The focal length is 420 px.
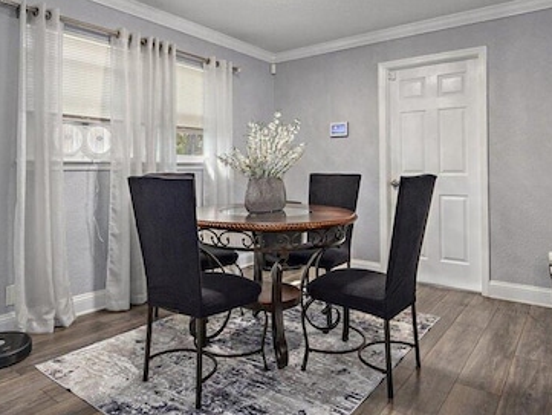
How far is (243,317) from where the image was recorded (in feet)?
10.2

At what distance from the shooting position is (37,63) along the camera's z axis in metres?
2.61

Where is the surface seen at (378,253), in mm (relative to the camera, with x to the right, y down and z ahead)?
(1021, 448, 4338)

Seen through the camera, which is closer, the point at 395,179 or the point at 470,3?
the point at 470,3

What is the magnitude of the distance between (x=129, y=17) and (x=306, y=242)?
2.43m

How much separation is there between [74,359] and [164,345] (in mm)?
511

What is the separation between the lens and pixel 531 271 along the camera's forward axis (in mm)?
3557

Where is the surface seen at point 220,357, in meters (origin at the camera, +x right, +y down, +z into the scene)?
(-0.33, 0.86, 2.47)

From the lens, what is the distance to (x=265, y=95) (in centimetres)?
480

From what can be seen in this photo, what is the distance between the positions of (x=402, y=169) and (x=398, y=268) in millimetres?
2324

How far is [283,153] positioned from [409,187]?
2.77ft

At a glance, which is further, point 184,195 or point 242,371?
point 242,371

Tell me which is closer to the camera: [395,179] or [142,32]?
[142,32]

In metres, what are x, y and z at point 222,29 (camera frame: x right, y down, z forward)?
(-0.54, -1.75, 3.96)

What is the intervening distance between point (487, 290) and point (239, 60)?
10.7ft

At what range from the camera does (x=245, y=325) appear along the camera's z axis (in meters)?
2.98

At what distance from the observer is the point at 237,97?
4.41 m

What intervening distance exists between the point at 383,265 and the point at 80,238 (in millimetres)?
2861

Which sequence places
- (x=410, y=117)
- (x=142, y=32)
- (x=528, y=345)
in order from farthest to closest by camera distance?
(x=410, y=117) → (x=142, y=32) → (x=528, y=345)

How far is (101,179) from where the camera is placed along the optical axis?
318 centimetres

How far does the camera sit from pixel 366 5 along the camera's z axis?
135 inches

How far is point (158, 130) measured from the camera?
3.41 metres

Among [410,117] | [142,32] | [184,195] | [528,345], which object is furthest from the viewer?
[410,117]
